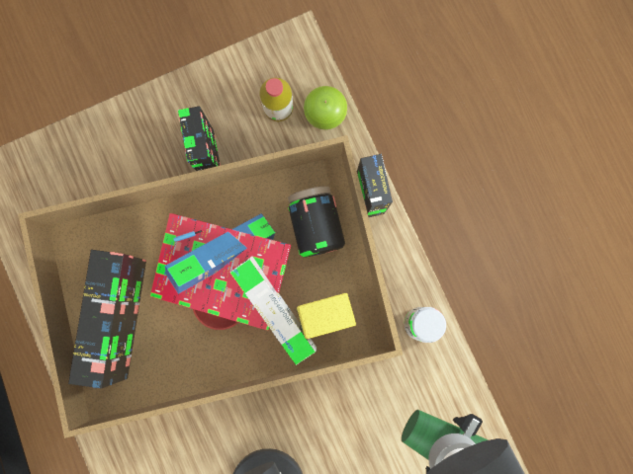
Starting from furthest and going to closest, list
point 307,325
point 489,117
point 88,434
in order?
point 489,117 → point 88,434 → point 307,325

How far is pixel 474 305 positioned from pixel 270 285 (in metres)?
1.123

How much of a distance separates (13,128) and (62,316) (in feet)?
3.896

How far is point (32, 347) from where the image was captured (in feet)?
7.508

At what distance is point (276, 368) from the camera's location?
1.404 metres

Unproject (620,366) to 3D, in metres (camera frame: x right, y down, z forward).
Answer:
(0.932, 0.398, 2.280)

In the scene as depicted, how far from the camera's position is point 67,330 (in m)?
1.396

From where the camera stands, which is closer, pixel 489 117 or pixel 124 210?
pixel 124 210

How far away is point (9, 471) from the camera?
7.362 feet

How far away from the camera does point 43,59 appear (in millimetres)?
2374

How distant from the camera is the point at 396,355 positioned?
1.291 metres

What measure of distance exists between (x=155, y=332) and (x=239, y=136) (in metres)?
0.409

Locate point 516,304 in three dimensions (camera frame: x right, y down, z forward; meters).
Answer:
(0.619, 0.209, 2.298)

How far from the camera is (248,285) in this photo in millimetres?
1325

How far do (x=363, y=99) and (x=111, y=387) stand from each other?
4.311 ft

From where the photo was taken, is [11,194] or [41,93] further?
[41,93]

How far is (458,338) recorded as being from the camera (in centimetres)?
141.2

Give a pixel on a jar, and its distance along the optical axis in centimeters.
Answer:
(424, 324), 129.7 centimeters
